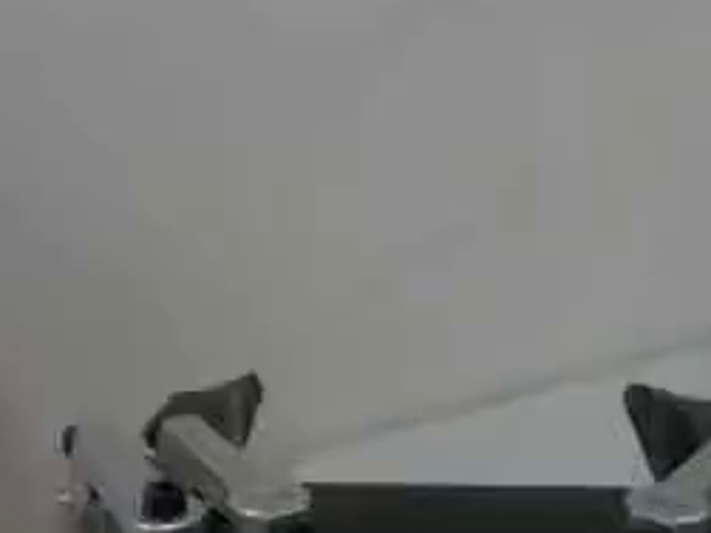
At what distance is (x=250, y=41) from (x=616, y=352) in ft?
1.169

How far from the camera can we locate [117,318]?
0.745 meters

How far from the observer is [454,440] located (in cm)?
70.7

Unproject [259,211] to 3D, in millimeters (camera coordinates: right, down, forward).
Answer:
(-70, -42, 697)

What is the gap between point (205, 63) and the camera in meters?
0.658

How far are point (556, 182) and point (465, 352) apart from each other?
0.151 m

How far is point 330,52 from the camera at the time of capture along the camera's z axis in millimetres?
645

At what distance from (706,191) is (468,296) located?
0.619ft

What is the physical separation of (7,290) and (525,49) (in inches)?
17.23

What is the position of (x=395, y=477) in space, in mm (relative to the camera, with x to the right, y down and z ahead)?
(30, 150, 695)

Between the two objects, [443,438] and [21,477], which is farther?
[21,477]

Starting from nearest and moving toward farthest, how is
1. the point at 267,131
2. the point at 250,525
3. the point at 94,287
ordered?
the point at 250,525
the point at 267,131
the point at 94,287

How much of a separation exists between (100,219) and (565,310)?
0.356 m

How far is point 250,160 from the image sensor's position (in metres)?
0.682

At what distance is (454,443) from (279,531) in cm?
58.9

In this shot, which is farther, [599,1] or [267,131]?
[267,131]

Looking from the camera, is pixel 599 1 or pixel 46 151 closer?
pixel 599 1

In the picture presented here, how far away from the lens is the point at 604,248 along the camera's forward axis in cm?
67.8

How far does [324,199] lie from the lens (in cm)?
68.8

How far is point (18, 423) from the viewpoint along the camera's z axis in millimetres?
792

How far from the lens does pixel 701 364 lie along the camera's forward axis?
2.199 ft

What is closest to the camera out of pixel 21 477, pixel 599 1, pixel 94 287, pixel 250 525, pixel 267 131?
pixel 250 525

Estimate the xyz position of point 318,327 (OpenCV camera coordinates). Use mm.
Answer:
(-27, 45, 729)
